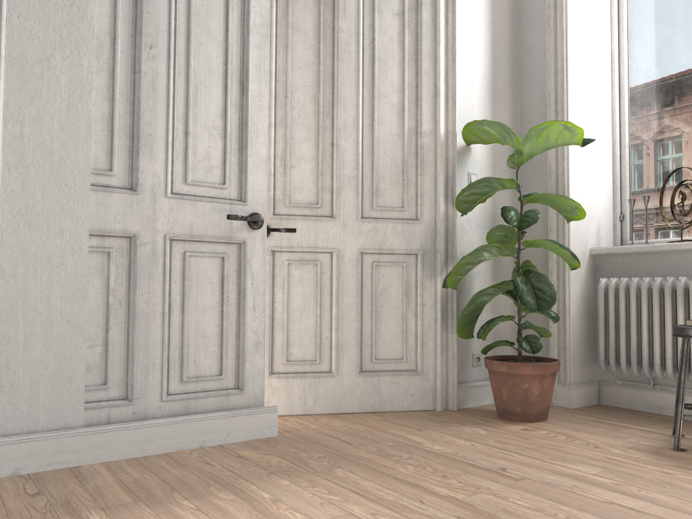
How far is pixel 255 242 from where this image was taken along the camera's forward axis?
109 inches

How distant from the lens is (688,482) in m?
2.11

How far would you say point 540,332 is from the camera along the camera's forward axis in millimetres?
3343

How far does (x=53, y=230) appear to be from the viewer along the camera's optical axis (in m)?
2.26

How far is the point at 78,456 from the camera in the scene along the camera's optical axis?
2255 millimetres

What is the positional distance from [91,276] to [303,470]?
3.68 feet

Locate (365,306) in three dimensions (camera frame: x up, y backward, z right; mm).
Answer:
(-233, -3336, 111)

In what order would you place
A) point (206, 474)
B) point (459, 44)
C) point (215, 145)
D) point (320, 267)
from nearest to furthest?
point (206, 474)
point (215, 145)
point (320, 267)
point (459, 44)

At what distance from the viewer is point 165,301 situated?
8.24 feet

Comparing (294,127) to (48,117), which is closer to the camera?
(48,117)

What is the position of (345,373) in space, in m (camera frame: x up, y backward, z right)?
(-0.59, -3.27, 0.00)

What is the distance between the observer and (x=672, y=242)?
334 cm

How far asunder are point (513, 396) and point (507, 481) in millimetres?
1018

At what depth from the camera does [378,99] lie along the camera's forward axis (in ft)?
11.2

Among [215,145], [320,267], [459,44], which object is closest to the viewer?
[215,145]

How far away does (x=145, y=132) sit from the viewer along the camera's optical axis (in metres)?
2.49

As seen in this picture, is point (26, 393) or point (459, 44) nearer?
point (26, 393)

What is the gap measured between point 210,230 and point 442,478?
1.41 m

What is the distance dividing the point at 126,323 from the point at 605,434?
7.31 feet

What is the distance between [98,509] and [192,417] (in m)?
0.73

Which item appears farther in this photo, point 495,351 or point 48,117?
point 495,351

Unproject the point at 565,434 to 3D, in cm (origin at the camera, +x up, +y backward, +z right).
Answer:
(-80, -281, 103)

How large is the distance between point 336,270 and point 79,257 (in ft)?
4.53
